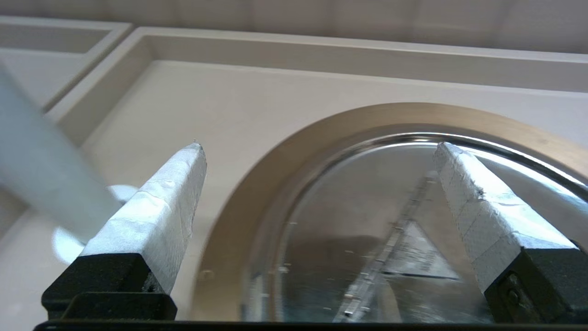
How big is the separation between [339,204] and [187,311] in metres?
0.11

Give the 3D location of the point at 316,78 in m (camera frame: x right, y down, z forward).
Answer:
(0.024, -0.088, 0.294)

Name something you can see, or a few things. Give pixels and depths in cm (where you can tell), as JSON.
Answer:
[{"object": "lid", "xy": [348, 216], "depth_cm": 19.4}, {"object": "brushed ring", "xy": [257, 184]}]

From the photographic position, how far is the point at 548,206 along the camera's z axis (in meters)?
0.19

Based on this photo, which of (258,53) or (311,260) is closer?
(311,260)

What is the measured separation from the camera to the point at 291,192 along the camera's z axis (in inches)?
8.00

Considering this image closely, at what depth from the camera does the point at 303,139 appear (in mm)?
235

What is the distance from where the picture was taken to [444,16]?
0.952 ft

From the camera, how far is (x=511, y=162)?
0.698ft

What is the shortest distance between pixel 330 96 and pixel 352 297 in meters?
0.18

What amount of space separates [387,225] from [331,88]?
0.15 meters

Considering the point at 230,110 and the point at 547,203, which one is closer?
the point at 547,203

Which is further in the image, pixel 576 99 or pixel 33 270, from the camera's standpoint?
pixel 576 99

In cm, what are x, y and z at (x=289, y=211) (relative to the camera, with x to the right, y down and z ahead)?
(-0.2, 2.8, 19.5)

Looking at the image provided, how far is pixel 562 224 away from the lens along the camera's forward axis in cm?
18.3

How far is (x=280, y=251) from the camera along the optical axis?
0.18 metres

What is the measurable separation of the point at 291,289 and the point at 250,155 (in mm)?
108

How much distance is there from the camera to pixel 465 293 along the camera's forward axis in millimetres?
160
